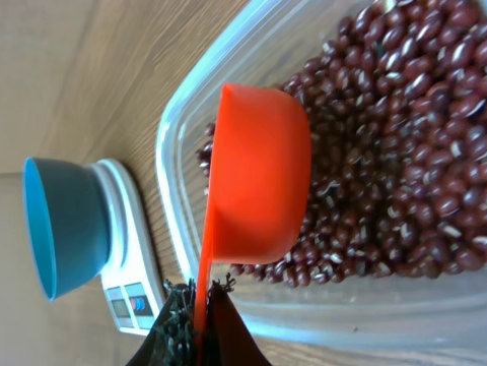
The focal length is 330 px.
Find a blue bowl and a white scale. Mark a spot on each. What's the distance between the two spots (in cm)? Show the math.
Blue bowl: at (66, 215), depth ≈ 32.5 cm
White scale: at (132, 285), depth ≈ 37.8 cm
Gap in the image plane ≈ 10.1 cm
Depth gap = 37.8 − 32.5 = 5.3 cm
Total distance = √(gap in the image plane² + depth gap²) = √(10.1² + 5.3²) = 11.4 cm
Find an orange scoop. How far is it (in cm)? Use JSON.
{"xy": [261, 199], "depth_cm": 9.4}
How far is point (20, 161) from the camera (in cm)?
96.3
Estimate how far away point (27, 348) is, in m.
0.991
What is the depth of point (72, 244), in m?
0.328
